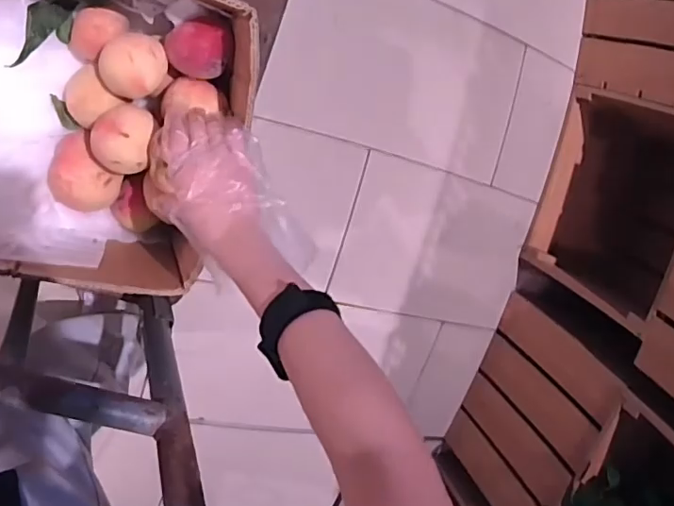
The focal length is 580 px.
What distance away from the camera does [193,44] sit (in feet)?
1.74

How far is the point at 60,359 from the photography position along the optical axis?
0.61 meters

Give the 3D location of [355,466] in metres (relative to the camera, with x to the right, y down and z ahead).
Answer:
(0.019, 0.132, 0.353)

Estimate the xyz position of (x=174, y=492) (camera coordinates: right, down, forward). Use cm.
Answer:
(-11.0, 17.8, 39.2)

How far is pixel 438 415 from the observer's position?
1426 millimetres

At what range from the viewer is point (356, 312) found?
1.19 metres

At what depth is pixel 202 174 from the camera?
0.48 meters

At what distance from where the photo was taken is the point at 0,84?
0.52 metres

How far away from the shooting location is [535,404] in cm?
116.8

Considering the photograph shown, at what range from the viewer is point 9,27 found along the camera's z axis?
51.0cm

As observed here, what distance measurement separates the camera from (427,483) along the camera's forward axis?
1.031 feet
